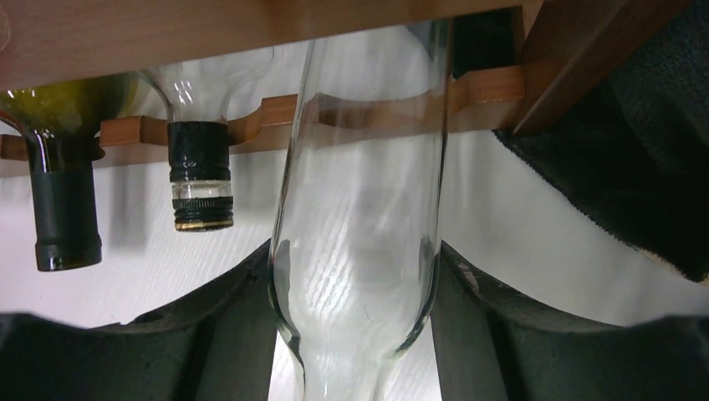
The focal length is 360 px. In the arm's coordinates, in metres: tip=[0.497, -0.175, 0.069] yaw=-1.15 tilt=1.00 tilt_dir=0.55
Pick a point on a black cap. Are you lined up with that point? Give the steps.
Black cap: at (67, 248)
Going straight down, the gripper lands at: (355, 246)
Offset right in the image ≈ -0.166 m
Offset up in the image ≈ 0.000 m
Image right, in the arm's axes = (cos(yaw), sin(yaw)) = (cos(-1.15), sin(-1.15)) = (0.408, -0.913)
Image up, in the arm's axes = (-sin(yaw), cos(yaw)) = (0.913, 0.408)
Move = offset right * image right + offset up * image up = -0.166 * (0.408, -0.913) + 0.000 * (0.913, 0.408) = (-0.068, 0.152) m
Goal = tip + move = (0.497, -0.175) + (-0.068, 0.152) = (0.429, -0.023) m
Length of the move = sqrt((-0.068)^2 + 0.152^2) = 0.167 m
Lined up (within 0.02 m)? 0.167 >= 0.02, so no
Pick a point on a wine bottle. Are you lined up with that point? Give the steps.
Wine bottle: at (58, 112)
Going straight down, the gripper lands at: (355, 246)
Offset right in the image ≈ -0.166 m
Offset up in the image ≈ 0.073 m
Image right, in the arm's axes = (cos(yaw), sin(yaw)) = (cos(-1.15), sin(-1.15)) = (0.408, -0.913)
Image up, in the arm's axes = (-sin(yaw), cos(yaw)) = (0.913, 0.408)
Move = offset right * image right + offset up * image up = -0.166 * (0.408, -0.913) + 0.073 * (0.913, 0.408) = (-0.001, 0.181) m
Goal = tip + move = (0.497, -0.175) + (-0.001, 0.181) = (0.496, 0.006) m
Length of the move = sqrt((-0.001)^2 + 0.181^2) = 0.181 m
Lined up (within 0.02 m)? 0.181 >= 0.02, so no
